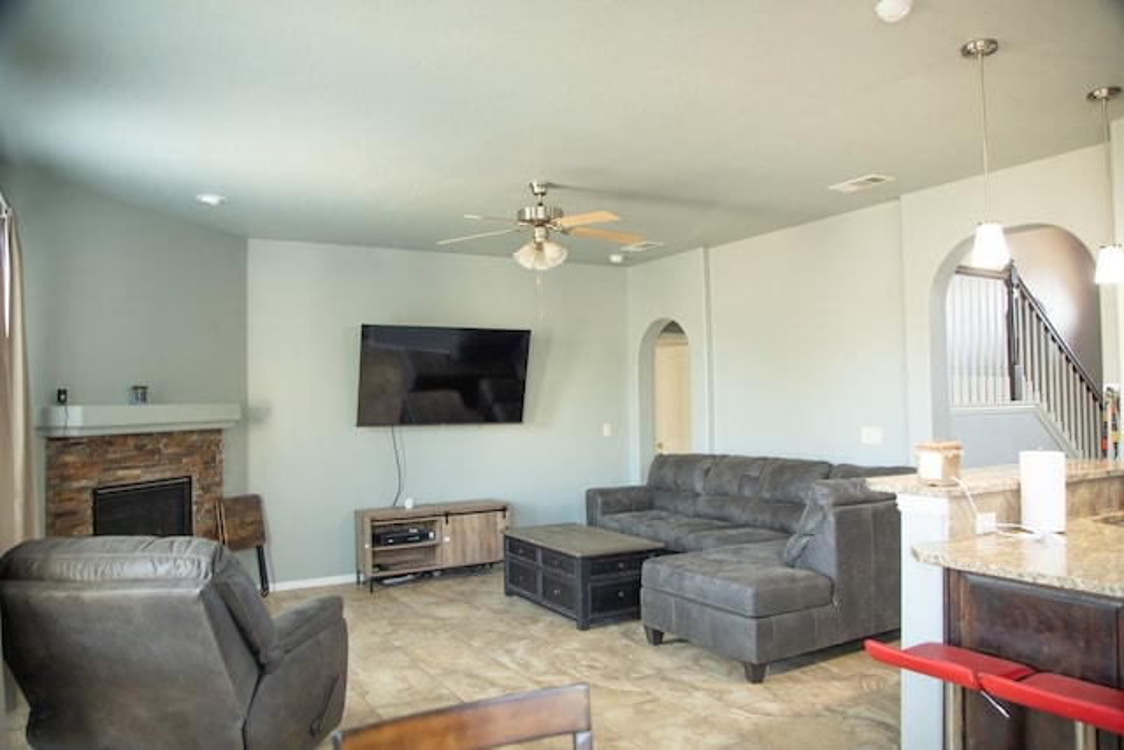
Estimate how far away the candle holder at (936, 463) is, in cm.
253.9
